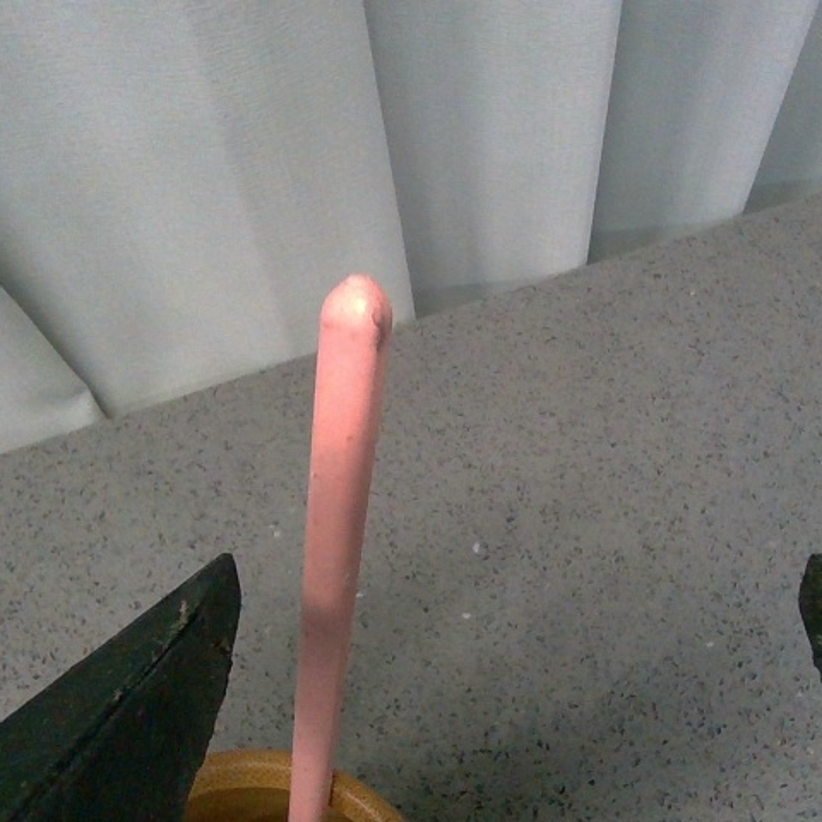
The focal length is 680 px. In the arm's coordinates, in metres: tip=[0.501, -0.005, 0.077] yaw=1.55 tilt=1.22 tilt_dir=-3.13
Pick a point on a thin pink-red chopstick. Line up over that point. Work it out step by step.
Thin pink-red chopstick: at (338, 548)
Going straight down, the gripper lands at: (520, 804)
Error right in the picture ≈ -0.022 m
Error up in the picture ≈ -0.001 m
Picture right, in the arm's axes = (cos(yaw), sin(yaw)) = (cos(1.55), sin(1.55)) = (0.021, 1.000)
Picture up, in the arm's axes = (-sin(yaw), cos(yaw)) = (-1.000, 0.021)
Move = error right × picture right + error up × picture up = -0.022 × (0.021, 1.000) + (-0.001) × (-1.000, 0.021) = (0.001, -0.022) m
Target = tip + move = (0.501, -0.005) + (0.001, -0.022) = (0.502, -0.027) m
Distance to move = √(0.001² + (-0.022)²) = 0.022 m
Already lined up (within 0.02 m)? 0.022 ≥ 0.02, so no
